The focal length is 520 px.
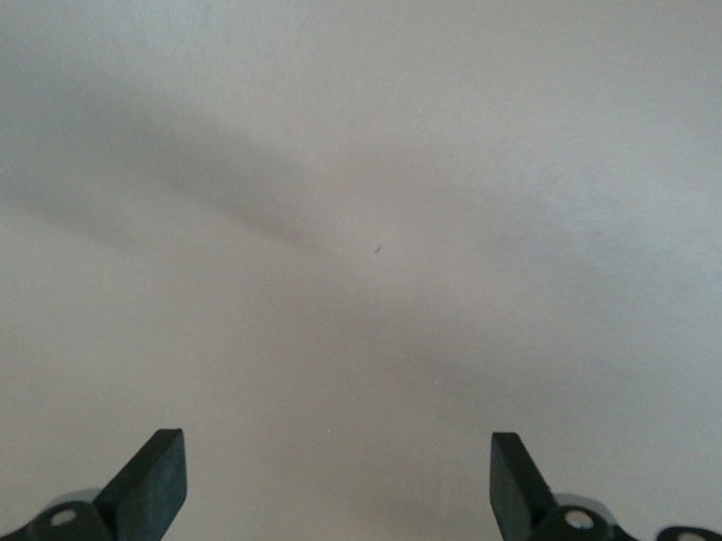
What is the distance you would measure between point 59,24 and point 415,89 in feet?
0.581

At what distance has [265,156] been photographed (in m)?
0.273

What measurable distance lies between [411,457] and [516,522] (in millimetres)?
223

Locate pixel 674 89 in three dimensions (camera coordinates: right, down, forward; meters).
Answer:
(0.163, -0.094, 0.263)

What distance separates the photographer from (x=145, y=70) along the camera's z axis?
25.8 centimetres

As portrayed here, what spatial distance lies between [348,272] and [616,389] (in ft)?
0.608

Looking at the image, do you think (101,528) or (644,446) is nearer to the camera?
(101,528)

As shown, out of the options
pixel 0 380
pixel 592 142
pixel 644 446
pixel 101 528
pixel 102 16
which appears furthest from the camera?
pixel 644 446

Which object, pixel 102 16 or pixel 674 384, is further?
pixel 674 384

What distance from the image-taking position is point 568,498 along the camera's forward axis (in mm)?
352

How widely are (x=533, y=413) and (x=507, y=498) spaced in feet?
0.694

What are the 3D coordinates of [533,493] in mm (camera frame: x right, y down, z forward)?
(39, 50, 117)

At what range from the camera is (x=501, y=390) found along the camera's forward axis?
1.057 ft

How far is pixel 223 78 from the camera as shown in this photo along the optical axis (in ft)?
0.853

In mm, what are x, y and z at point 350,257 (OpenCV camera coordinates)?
(-6, -7, 292)

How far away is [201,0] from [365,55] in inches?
3.25

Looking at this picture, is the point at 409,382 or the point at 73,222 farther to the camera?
the point at 409,382

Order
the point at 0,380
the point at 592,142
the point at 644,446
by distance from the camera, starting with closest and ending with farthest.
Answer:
the point at 592,142
the point at 0,380
the point at 644,446

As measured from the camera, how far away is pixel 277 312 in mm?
303

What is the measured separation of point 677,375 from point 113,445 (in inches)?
14.14

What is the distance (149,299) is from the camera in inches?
11.79

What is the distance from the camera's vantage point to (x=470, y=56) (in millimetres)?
257

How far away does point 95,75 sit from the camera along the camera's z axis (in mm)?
259
